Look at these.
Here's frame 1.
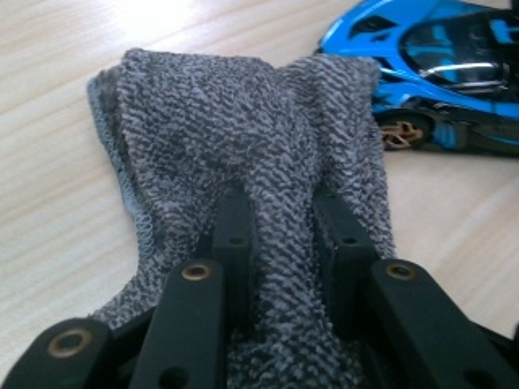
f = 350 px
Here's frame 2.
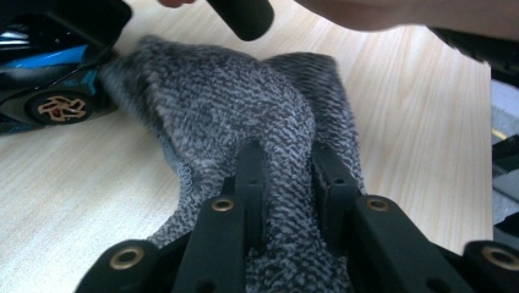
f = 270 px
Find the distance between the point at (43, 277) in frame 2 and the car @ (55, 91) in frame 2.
6.9 centimetres

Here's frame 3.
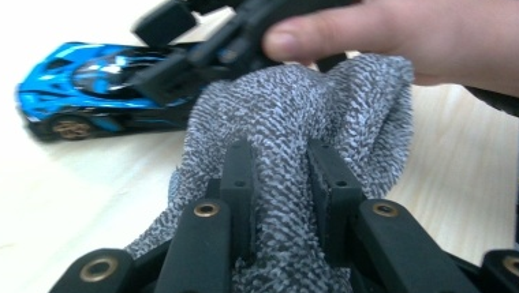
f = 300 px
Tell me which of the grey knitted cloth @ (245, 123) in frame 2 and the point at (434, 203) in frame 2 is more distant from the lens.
the point at (434, 203) in frame 2

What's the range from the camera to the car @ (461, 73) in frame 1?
13.2 centimetres

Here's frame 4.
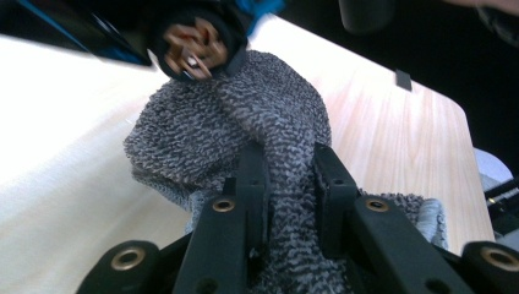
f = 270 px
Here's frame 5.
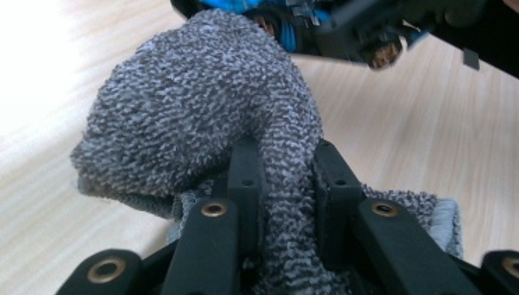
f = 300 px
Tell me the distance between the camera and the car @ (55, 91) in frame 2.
10.4 centimetres

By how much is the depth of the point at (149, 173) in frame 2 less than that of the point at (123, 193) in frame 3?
4.9 centimetres

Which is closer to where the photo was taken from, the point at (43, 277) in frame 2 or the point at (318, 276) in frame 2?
the point at (318, 276) in frame 2

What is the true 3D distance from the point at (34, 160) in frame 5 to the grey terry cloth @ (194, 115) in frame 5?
14.4 centimetres

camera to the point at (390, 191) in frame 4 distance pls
21.2 centimetres

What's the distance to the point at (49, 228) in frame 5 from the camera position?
15.5 centimetres

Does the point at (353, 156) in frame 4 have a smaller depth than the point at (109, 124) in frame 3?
nope

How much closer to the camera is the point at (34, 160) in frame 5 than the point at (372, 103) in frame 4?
12.6 centimetres

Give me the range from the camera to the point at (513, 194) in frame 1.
14.3 centimetres

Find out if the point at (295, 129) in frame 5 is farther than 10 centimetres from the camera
nope

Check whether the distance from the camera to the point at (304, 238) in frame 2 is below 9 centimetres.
yep

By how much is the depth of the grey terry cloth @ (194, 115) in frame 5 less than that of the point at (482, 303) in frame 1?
3.5 centimetres

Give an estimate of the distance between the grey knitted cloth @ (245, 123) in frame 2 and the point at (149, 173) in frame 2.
5.8 centimetres

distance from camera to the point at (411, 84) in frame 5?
33.5 centimetres

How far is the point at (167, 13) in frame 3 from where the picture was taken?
19.3 centimetres

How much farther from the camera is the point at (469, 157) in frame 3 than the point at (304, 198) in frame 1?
17.2 centimetres

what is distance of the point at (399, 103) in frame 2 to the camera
18.2 centimetres

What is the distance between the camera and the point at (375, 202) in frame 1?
10.6 centimetres

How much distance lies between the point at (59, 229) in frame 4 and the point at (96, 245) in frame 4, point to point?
2.0 centimetres

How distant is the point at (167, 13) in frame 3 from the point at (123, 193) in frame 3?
11.9 centimetres

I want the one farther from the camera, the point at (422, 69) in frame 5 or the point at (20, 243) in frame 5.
the point at (422, 69) in frame 5

